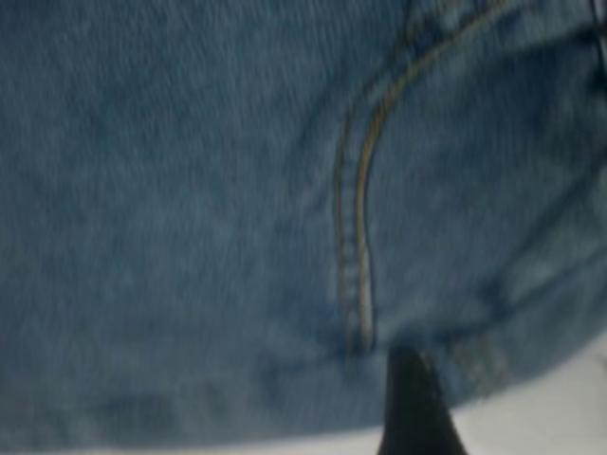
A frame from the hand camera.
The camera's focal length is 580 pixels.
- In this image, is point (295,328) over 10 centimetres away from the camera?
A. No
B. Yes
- B
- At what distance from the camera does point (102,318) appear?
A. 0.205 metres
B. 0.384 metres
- A
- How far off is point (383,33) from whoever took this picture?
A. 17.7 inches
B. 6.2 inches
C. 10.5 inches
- B
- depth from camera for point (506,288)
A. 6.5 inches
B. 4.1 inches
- A
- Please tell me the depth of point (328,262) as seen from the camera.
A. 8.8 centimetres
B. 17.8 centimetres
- B
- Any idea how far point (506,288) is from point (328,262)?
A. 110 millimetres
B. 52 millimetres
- B
